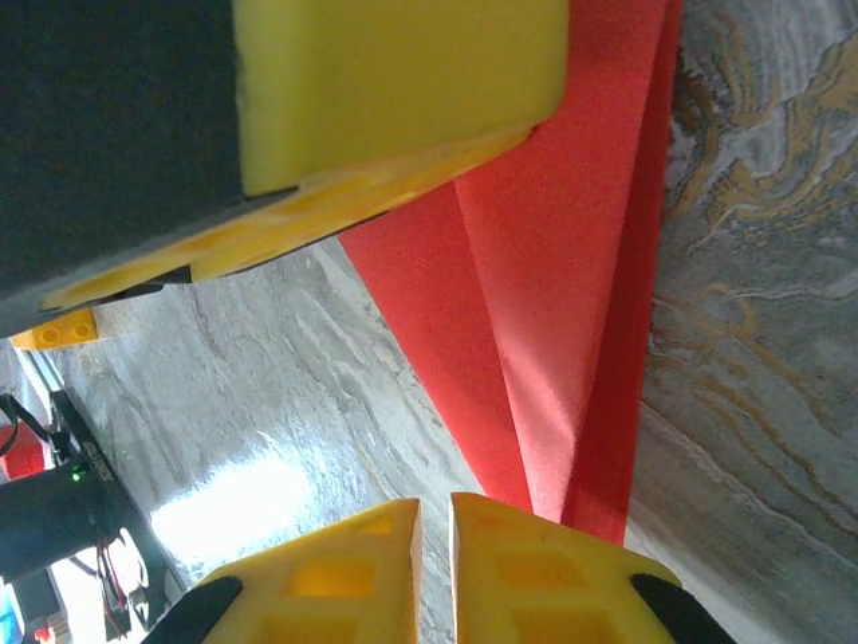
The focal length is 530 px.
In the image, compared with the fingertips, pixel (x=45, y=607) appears lower.
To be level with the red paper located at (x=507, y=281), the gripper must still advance 0.026 m.
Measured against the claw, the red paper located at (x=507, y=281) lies right.
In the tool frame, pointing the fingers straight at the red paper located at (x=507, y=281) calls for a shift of 0.014 m right and 0.036 m up.
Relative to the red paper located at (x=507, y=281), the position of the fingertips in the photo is lower.
